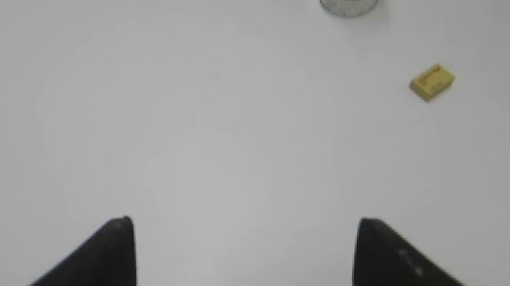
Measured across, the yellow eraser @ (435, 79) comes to 2.1cm.
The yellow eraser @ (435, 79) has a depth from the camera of 41.6cm.
